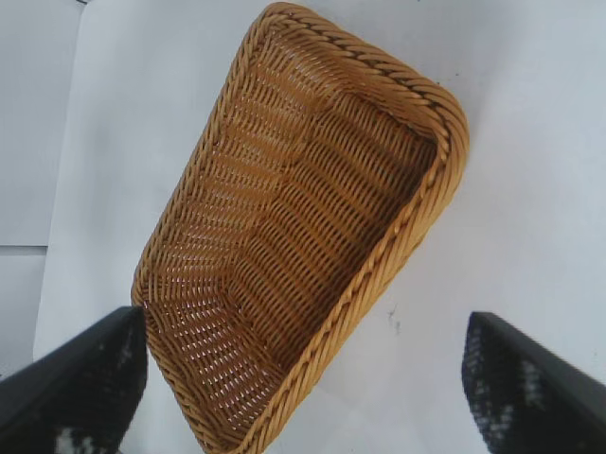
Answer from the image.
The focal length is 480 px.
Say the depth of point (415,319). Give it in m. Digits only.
0.320
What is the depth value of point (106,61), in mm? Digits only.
594
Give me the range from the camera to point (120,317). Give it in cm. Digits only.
10.8
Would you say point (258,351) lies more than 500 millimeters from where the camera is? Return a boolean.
false
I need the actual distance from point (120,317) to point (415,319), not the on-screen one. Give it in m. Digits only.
0.245
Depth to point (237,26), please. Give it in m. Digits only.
0.445
